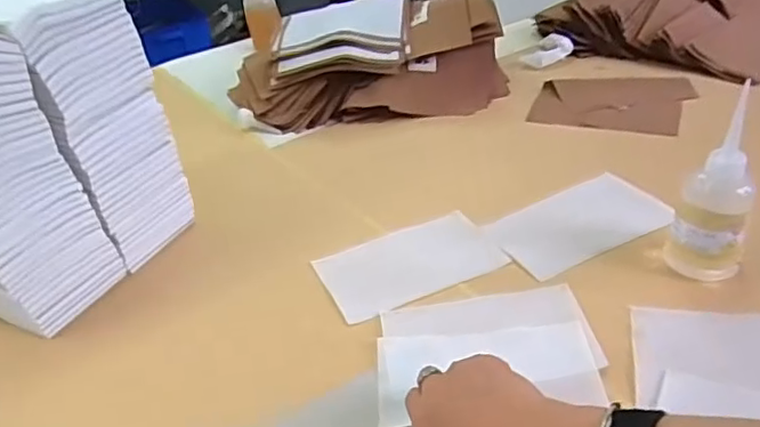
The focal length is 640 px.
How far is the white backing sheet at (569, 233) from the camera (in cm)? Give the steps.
Opposite edges: (486, 227), (673, 210)
True size ≈ 19.6 cm
Size in pixels = √((673 - 486)² + (227 - 210)²) = 188 px
Depth = focal length × true size / size in pixels = 640 × 19.6 / 188 = 66.7 cm
